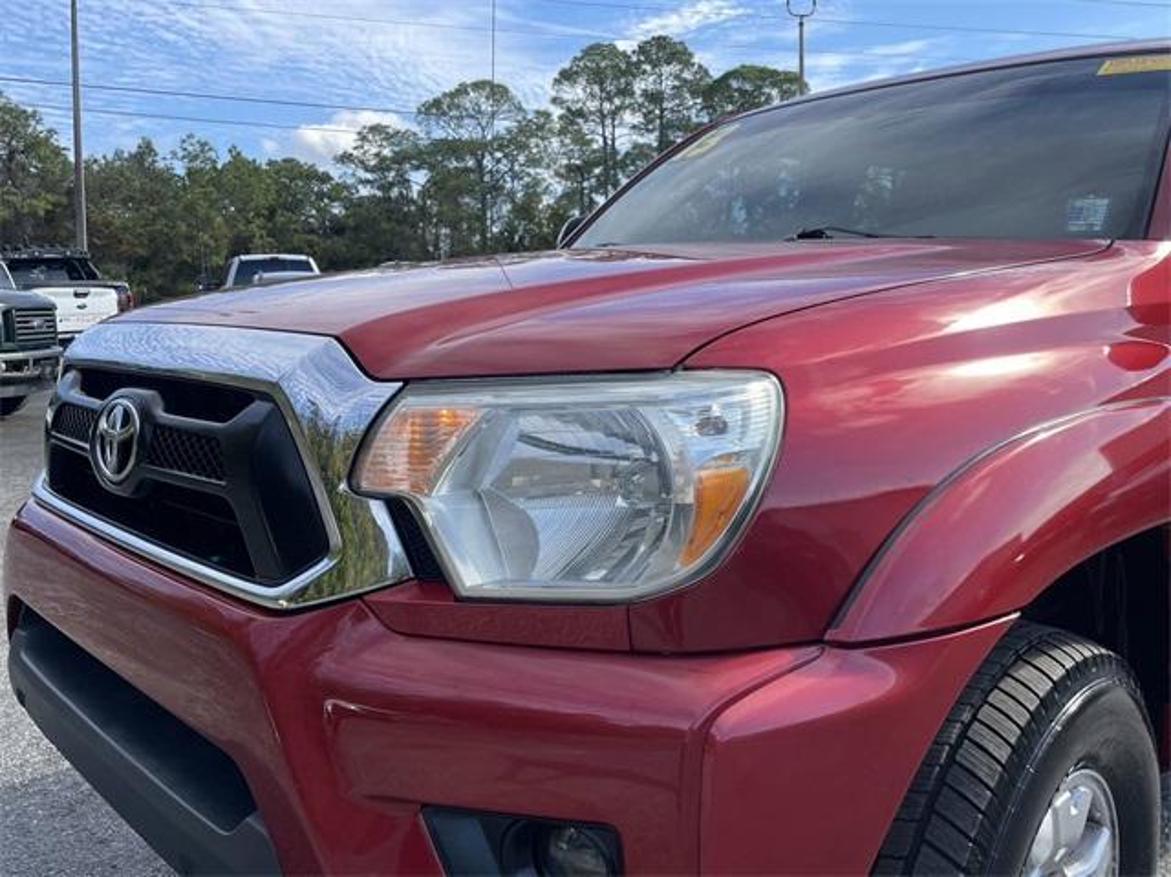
Q1. Distance of the clear headlight housing from the lens in feet? Answer in a sentence.
A1. Relative to the camera, the clear headlight housing sits at a depth of 6.5ft.

Q2. how far the fender located at (x=1014, y=522) from the black grille insert located at (x=193, y=473)
(Unit: feet) Answer in a sentence.
A2. As the crow flies, the fender located at (x=1014, y=522) to the black grille insert located at (x=193, y=473) is 3.6ft.

Q3. If I'm looking through this camera, how far away is the black grille insert located at (x=193, y=473) in feet? Answer in a sentence.
A3. In camera coordinates, the black grille insert located at (x=193, y=473) has a depth of 7.5ft.

Q4. What's the z-distance of the fender from the camera in feet? Answer in a sentence.
A4. Looking through the camera, the fender is about 6.6ft away.

